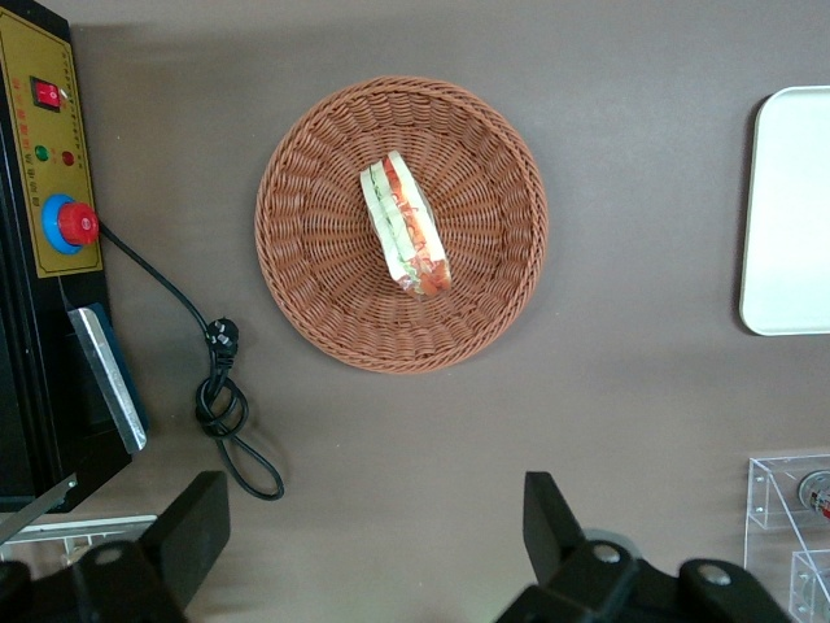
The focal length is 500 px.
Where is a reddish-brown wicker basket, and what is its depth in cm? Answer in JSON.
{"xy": [471, 162], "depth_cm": 53.0}
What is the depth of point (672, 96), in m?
0.532
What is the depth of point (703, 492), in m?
0.614
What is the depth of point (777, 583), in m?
0.636
